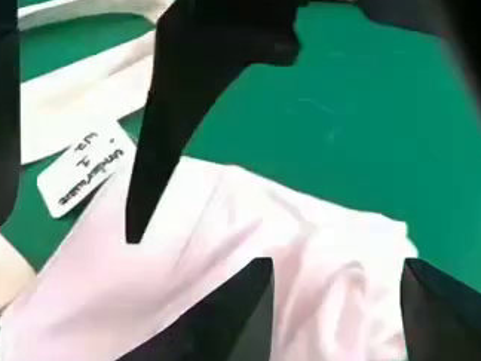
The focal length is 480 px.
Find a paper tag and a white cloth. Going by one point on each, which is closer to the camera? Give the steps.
Paper tag: at (98, 156), depth ≈ 24.2 cm
White cloth: at (115, 288), depth ≈ 18.5 cm
Compare the depths: 18.5 < 24.2
Answer: white cloth
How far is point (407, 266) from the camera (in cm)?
10.2
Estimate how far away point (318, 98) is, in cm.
30.5
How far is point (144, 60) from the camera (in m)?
0.292
